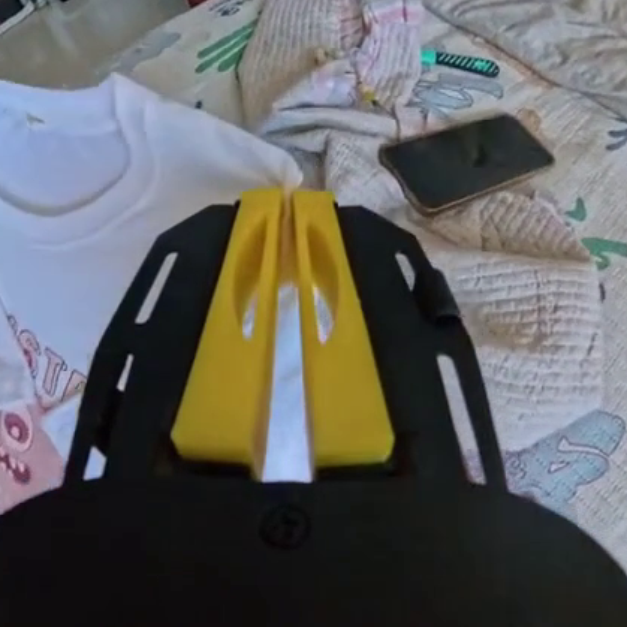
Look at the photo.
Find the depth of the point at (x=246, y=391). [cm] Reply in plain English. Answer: Looking through the camera, the point at (x=246, y=391) is about 7.2cm away.
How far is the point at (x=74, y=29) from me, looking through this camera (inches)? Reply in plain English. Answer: The point at (x=74, y=29) lies at roughly 42.1in from the camera.
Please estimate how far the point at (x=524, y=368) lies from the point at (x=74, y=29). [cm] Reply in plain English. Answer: From the point at (x=524, y=368) to the point at (x=74, y=29) it is 159.2cm.
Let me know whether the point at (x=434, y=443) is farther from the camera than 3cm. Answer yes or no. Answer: Yes
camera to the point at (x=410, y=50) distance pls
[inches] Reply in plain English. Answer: The distance from the camera to the point at (x=410, y=50) is 14.6in.
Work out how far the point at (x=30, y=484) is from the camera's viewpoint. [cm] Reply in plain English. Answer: From the lens, the point at (x=30, y=484) is about 29.8cm away.
